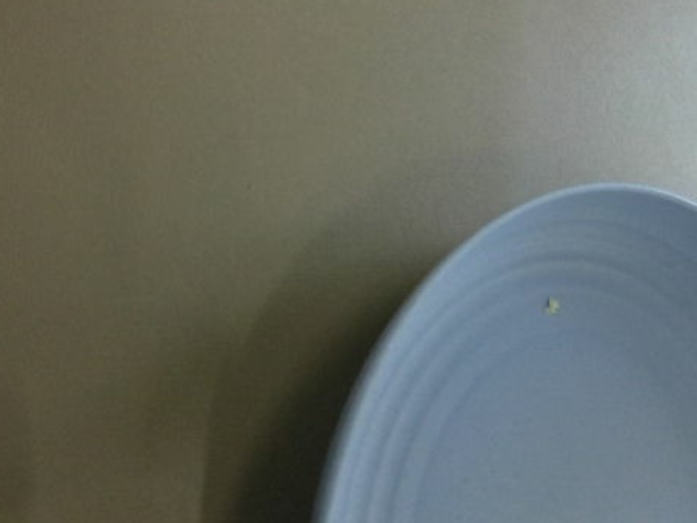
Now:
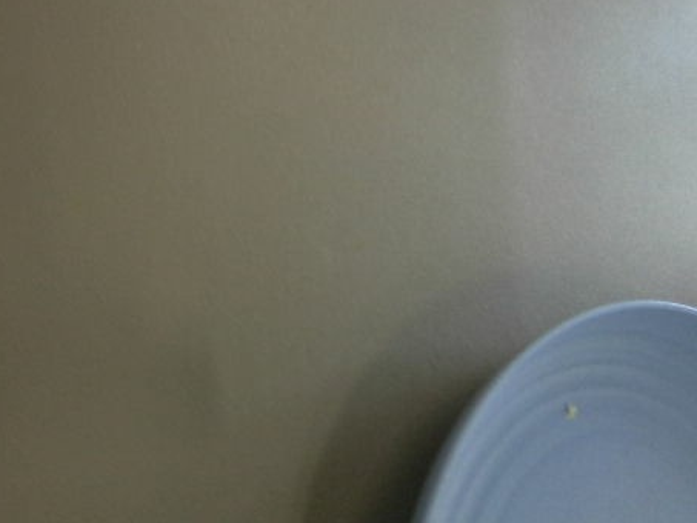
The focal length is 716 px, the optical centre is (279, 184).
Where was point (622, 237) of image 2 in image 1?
[625, 139]
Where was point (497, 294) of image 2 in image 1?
[484, 170]
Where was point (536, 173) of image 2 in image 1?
[540, 54]
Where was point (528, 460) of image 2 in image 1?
[500, 345]
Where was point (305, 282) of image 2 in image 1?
[273, 115]
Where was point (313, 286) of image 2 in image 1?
[281, 122]
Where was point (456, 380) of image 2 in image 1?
[429, 251]
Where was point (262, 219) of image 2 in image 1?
[232, 39]
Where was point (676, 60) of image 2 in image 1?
out of view
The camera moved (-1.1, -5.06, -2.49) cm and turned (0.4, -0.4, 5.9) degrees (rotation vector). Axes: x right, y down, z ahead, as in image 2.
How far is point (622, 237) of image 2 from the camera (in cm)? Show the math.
Match in image 1: (625, 139)
Lens distortion: small
Corrected for the turn = (625, 139) rotated by (-0.4, 0.4, -5.9) degrees = (625, 108)
Shift in y = 108 - 237 = -129 px
Pixels from centre = 108 - 184 = -76 px
Depth = (focal length * move down - pixels from centre * move ahead) / shift = (716 * (-5.06) - (-76) * (-2.49)) / (-129) = (-3622.96 - 189.24) / (-129) = -3812.2 / (-129) = 29.6 cm
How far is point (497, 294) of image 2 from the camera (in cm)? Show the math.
Match in image 1: (484, 170)
Lens distortion: small
Corrected for the turn = (484, 170) rotated by (-0.4, 0.4, -5.9) degrees = (487, 154)
Shift in y = 154 - 294 = -140 px
Pixels from centre = 154 - 184 = -30 px
Depth = (focal length * move down - pixels from centre * move ahead) / shift = (716 * (-5.06) - (-30) * (-2.49)) / (-140) = (-3622.96 - 74.7) / (-140) = -3697.66 / (-140) = 26.4 cm
